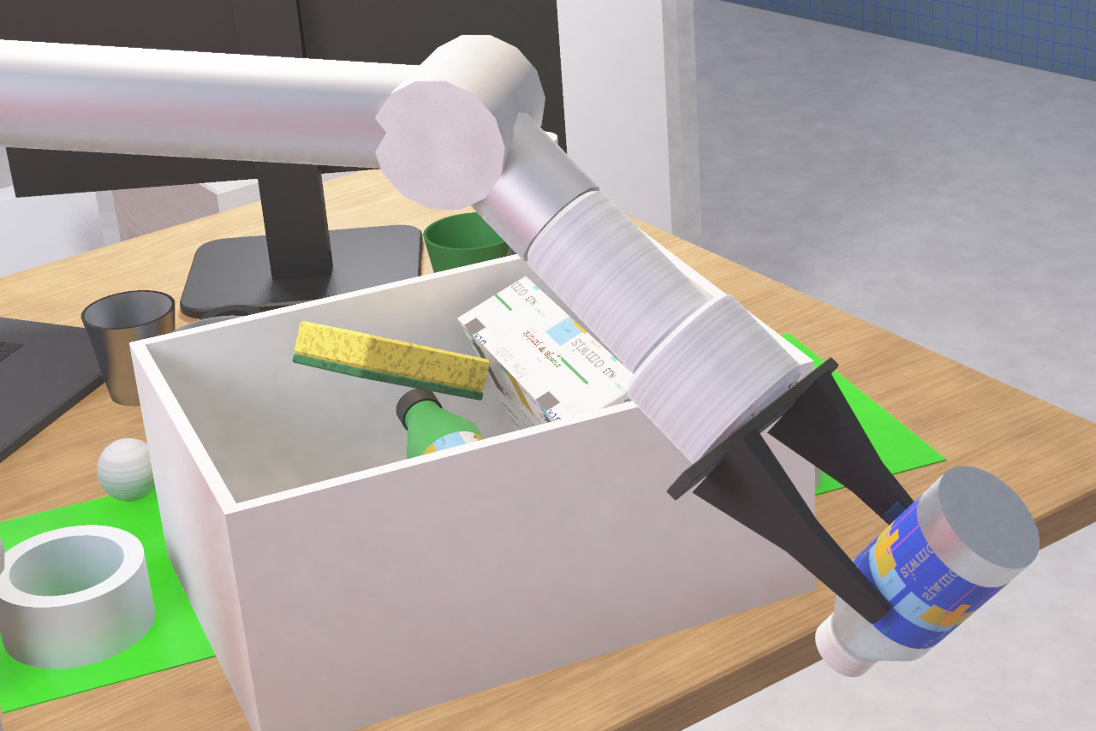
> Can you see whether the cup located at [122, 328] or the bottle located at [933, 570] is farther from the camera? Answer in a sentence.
The cup is more distant.
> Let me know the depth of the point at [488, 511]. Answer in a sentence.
The point at [488, 511] sits about 1.18 metres away.
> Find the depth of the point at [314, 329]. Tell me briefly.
Depth: 1.28 metres.
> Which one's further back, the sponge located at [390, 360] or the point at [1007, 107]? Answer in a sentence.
It's the point at [1007, 107].
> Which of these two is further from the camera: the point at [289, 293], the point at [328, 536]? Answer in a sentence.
The point at [289, 293], it's more distant.
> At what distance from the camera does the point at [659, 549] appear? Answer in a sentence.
That's 1.24 metres.
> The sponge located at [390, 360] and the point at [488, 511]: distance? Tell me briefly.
Estimated: 0.14 metres.
